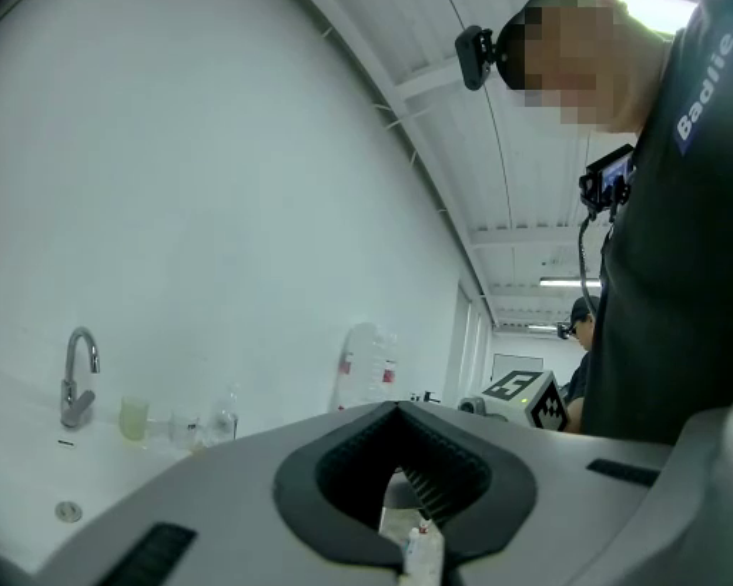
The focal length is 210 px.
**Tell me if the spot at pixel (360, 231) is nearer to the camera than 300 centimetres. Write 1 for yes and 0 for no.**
1

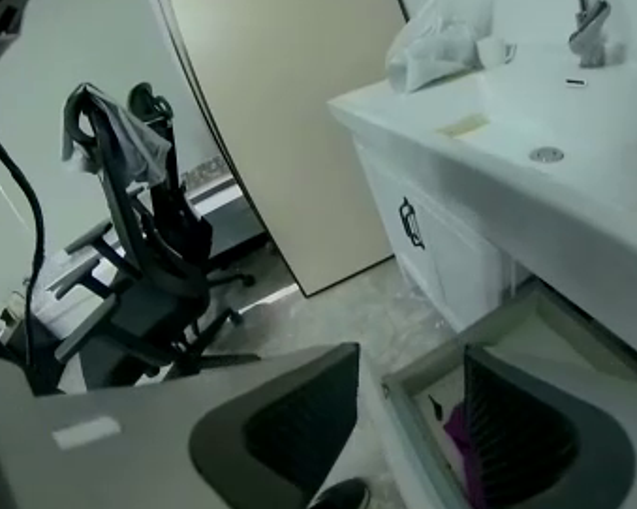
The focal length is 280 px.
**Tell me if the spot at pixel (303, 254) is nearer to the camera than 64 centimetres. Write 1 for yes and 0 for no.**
0

